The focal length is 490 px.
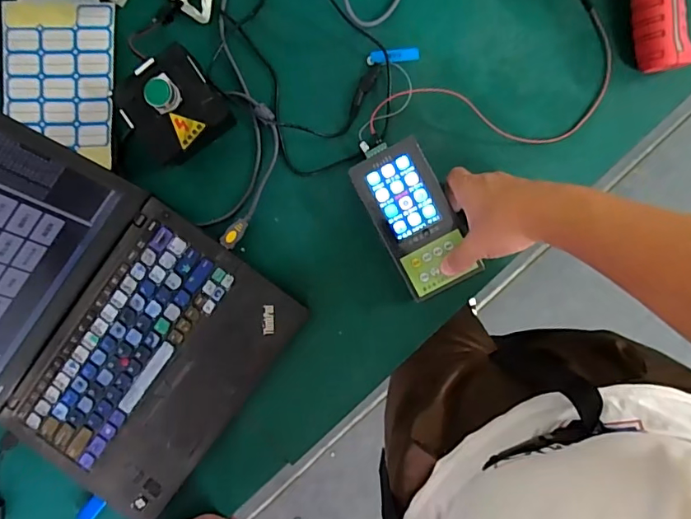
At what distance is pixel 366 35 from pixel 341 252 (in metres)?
0.228

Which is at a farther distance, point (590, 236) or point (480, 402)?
point (480, 402)

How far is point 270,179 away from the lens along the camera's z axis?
0.522 metres

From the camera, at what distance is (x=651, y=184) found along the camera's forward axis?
1343 millimetres

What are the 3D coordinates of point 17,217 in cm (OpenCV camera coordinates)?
(-30.6, -3.9, 43.6)

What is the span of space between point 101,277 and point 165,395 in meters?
0.143

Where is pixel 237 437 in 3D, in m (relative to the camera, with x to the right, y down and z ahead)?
(-0.116, 0.189, 0.518)

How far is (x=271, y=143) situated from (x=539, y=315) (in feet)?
3.284

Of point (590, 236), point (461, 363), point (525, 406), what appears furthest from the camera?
point (461, 363)

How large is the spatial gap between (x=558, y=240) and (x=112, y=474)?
1.666ft

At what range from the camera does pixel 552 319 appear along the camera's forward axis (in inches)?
50.20

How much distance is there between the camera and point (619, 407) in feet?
1.418

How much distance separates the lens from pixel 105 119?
1.697 feet

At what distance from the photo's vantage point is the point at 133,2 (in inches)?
20.28

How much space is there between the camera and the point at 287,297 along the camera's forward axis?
0.514m

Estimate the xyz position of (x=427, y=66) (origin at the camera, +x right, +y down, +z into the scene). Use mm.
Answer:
(85, -202, 506)

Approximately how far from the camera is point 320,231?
526mm

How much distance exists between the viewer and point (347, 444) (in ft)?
4.512

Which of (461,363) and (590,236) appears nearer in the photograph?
(590,236)

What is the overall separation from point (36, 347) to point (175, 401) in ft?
0.523

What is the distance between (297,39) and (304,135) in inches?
4.12

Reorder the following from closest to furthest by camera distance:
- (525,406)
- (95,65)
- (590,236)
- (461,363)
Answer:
1. (590,236)
2. (525,406)
3. (95,65)
4. (461,363)

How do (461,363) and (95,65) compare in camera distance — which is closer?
(95,65)
